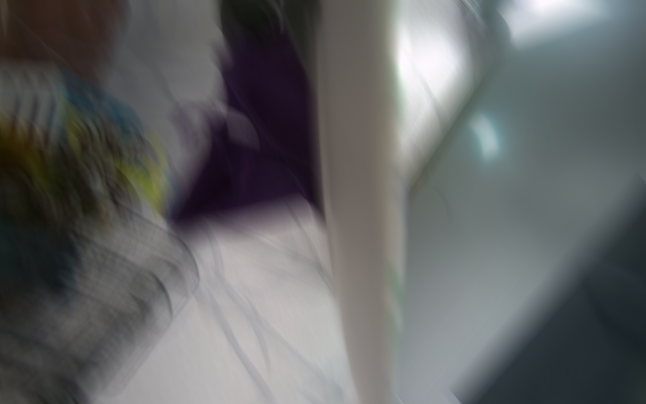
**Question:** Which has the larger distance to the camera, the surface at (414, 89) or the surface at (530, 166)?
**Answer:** surface at (530, 166)

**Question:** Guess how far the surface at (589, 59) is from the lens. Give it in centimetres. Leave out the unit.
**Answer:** 156.5

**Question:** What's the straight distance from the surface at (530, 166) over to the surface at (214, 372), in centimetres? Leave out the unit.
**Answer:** 206.0

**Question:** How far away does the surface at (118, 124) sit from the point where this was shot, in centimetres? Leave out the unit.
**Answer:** 53.0

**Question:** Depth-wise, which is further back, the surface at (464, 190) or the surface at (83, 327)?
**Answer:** surface at (464, 190)

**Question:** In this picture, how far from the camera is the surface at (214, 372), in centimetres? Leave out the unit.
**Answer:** 44.4

